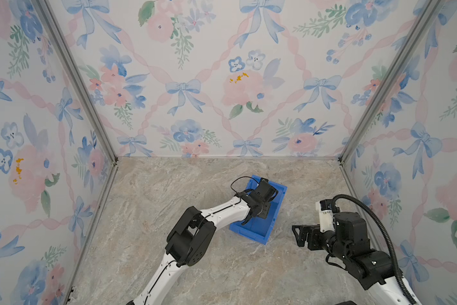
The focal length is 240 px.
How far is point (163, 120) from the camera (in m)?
1.089
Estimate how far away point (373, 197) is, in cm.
104.2
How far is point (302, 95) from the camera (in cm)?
99.7
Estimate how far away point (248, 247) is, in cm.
93.0
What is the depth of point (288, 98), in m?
1.008
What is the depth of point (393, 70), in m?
0.879
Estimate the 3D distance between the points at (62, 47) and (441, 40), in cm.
121.4
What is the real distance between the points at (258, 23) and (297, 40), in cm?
15.1
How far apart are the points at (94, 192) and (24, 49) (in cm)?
58.5
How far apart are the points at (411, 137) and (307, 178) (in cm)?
41.9
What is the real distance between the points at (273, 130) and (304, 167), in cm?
24.7
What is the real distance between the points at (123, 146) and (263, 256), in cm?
84.3
